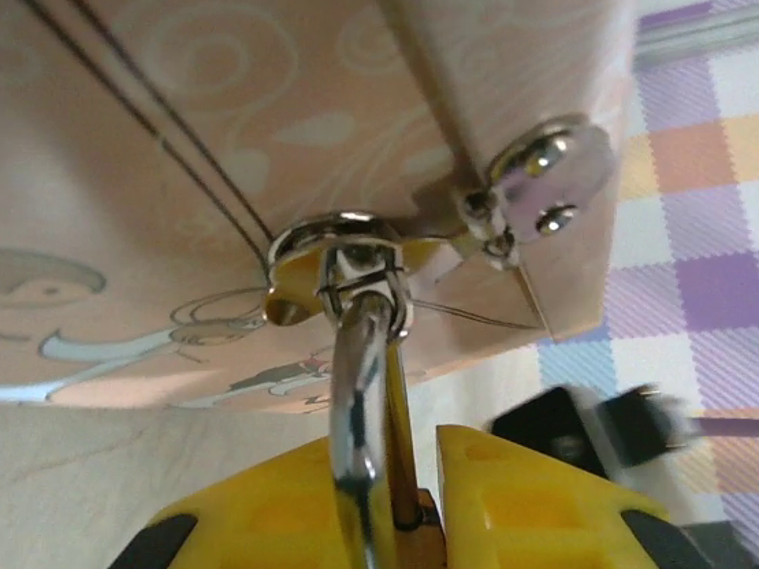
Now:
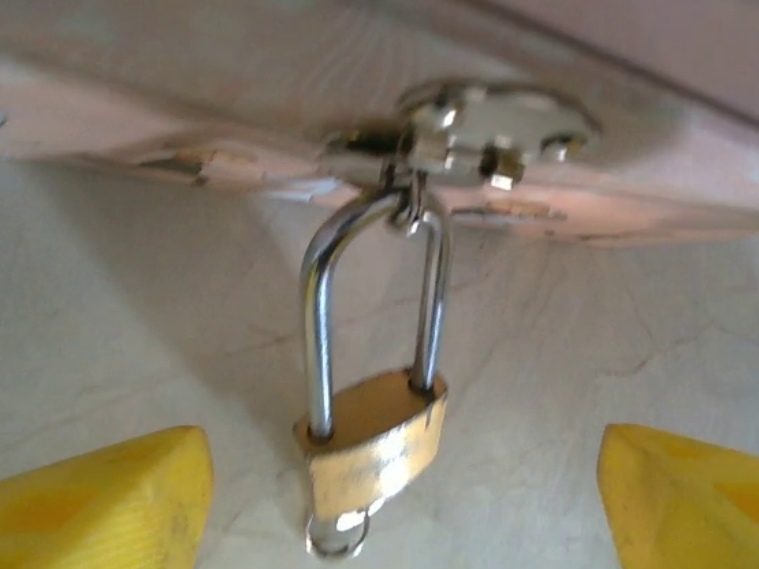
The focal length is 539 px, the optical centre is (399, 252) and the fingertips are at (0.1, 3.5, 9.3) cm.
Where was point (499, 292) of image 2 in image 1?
[149, 452]
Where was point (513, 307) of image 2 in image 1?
[161, 465]
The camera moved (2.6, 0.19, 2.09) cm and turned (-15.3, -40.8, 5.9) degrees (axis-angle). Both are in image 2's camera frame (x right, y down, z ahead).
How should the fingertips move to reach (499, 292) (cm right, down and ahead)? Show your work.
In image 1: (149, 452)
Lens distortion: small
Corrected for the turn = (149, 452) rotated by (15.3, 40.8, -5.9) degrees = (569, 292)
Parallax in x = 569 − 499 = 70 px
Pixels from centre = 569 − 399 = 170 px
Depth = (focal length × move right − pixels from centre × move ahead) ÷ parallax = (539 × 2.6 − 170 × 2.09) ÷ 70 = (1401.4 − 355.3) ÷ 70 = 1046.1 ÷ 70 = 14.9 cm
Right of the camera = (x − centre x) × depth ÷ focal length = (499 − 399) × 14.9 ÷ 539 = 2.8 cm
Down from the camera = (y − centre y) × depth ÷ focal length = (292 − 252) × 14.9 ÷ 539 = 1.1 cm
From the fingertips = (right, down, depth) − fingertips = (2.8, 1.1, 14.9) − (0.1, 3.5, 9.3) = (2.7, -2.4, 5.6) cm
Between the fingers? no
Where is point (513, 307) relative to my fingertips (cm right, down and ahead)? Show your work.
In image 1: (161, 465)
Lens distortion: small
Corrected for the turn = (161, 465) rotated by (15.3, 40.8, -5.9) degrees = (581, 303)
Parallax in x = 581 − 513 = 68 px
Pixels from centre = 581 − 399 = 182 px
Depth = (focal length × move right − pixels from centre × move ahead) ÷ parallax = (539 × 2.6 − 182 × 2.09) ÷ 68 = (1401.4 − 380.38) ÷ 68 = 1021.02 ÷ 68 = 15.0 cm
Right of the camera = (x − centre x) × depth ÷ focal length = (513 − 399) × 15.0 ÷ 539 = 3.2 cm
Down from the camera = (y − centre y) × depth ÷ focal length = (307 − 252) × 15.0 ÷ 539 = 1.5 cm
From the fingertips = (right, down, depth) − fingertips = (3.2, 1.5, 15.0) − (0.1, 3.5, 9.3) = (3.1, -2.0, 5.7) cm
Between the fingers? no
